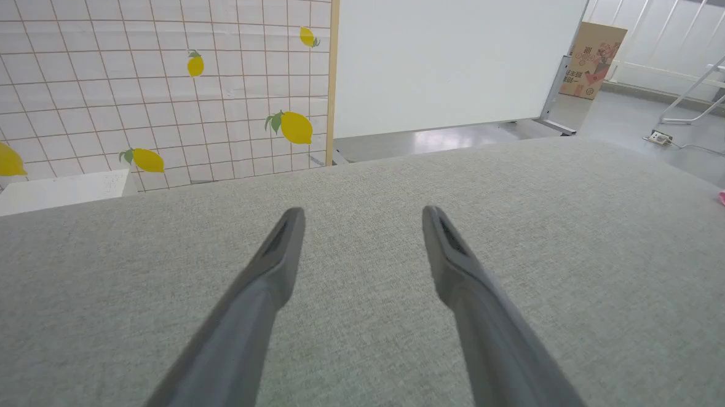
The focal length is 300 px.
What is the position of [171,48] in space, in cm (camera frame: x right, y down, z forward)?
(-35.8, -29.1, 53.1)

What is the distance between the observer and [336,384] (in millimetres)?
117

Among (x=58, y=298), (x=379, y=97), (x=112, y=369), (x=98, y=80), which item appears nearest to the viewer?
(x=112, y=369)

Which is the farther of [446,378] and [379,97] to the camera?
[379,97]

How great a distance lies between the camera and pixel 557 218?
0.236m

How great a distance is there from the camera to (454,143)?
1.192 meters

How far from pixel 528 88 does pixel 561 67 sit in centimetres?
17.2

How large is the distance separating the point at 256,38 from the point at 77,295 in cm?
59.6

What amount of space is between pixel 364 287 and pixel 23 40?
688mm

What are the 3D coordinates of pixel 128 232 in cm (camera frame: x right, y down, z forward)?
(-14.5, 1.8, 17.7)

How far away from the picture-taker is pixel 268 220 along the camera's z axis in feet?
0.656

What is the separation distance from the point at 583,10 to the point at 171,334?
1.676 meters

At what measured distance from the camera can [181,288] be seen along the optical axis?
0.477 feet

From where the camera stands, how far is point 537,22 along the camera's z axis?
1.127 metres

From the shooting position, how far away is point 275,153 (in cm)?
74.8

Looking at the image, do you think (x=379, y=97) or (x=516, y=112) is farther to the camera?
(x=516, y=112)

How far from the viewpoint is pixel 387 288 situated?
6.30 inches

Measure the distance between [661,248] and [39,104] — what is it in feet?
2.830

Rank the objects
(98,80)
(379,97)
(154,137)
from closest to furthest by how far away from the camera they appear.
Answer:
(98,80)
(154,137)
(379,97)

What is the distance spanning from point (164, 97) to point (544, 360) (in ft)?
2.326

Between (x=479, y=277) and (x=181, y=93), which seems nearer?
(x=479, y=277)

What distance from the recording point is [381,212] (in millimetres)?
221

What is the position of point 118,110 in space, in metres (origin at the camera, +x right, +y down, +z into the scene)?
(-0.472, -0.181, 0.545)
